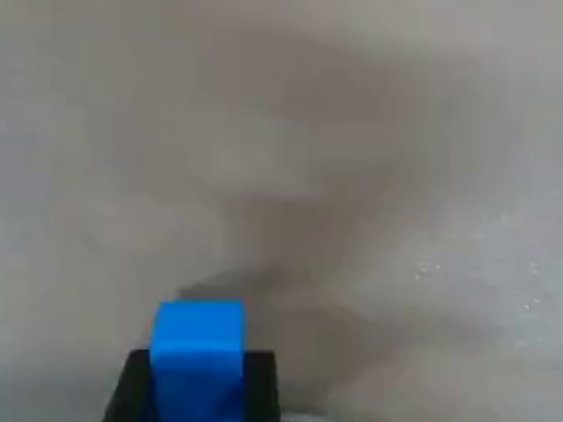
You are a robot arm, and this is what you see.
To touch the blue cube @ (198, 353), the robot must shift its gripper 0.00m to the left, 0.02m up and 0.02m back.
